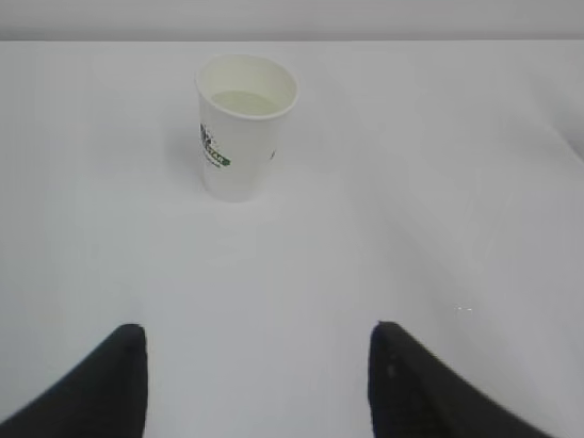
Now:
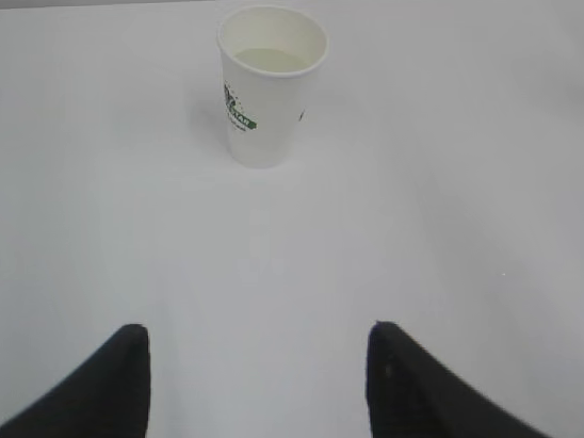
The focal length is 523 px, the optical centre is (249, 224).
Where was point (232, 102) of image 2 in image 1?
[208, 141]
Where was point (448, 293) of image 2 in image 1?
[407, 325]
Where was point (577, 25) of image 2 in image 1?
[528, 78]
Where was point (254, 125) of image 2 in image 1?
[228, 162]
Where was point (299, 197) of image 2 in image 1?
[270, 231]
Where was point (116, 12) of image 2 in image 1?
[99, 50]
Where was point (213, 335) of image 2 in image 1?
[184, 362]
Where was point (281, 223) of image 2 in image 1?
[252, 255]
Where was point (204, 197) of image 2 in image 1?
[178, 229]
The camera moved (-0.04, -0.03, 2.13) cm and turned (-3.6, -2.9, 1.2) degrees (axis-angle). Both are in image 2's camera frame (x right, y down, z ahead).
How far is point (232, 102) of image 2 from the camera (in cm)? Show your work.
Same point in image 1: (208, 141)
Lens distortion: small
Corrected for the turn = (208, 141) rotated by (3.6, 2.9, -1.2) degrees = (232, 108)
Shift in y = 108 − 102 = 6 px, too small to triangulate
Depth by eye ≈ 42.1 cm
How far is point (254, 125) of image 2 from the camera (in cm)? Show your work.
Same point in image 1: (228, 162)
Lens distortion: small
Corrected for the turn = (228, 162) rotated by (3.6, 2.9, -1.2) degrees = (253, 129)
Shift in y = 129 − 125 = 4 px, too small to triangulate
Depth by eye ≈ 42.7 cm
